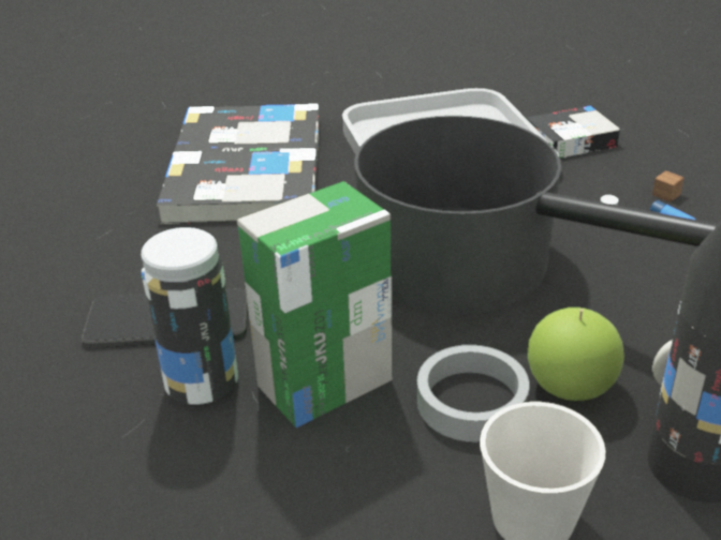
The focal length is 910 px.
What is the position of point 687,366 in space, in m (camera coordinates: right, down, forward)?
(0.226, 0.067, 0.624)

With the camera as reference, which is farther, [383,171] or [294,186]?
[294,186]

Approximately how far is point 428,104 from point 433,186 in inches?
10.25

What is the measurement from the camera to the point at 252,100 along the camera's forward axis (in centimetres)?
128.2

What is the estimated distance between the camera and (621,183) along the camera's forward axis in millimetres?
1066

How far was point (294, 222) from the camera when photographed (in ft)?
2.266

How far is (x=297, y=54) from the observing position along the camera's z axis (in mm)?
1419

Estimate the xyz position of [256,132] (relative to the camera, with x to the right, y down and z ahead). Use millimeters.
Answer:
(-130, -173, 1145)

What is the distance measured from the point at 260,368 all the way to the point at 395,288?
173mm

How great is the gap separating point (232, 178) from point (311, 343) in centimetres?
38.9

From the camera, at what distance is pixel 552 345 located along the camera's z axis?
2.409 ft

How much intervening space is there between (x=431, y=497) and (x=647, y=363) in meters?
0.249

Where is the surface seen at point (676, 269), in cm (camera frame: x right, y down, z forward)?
(32.3, -0.1, 92.1)

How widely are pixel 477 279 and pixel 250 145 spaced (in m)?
0.399

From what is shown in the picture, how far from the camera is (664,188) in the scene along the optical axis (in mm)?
1025

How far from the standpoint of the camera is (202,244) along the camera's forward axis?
0.718 metres

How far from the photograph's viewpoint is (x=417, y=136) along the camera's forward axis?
969 millimetres

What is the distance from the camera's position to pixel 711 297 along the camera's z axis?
0.583m

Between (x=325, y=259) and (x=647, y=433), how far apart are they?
0.984ft
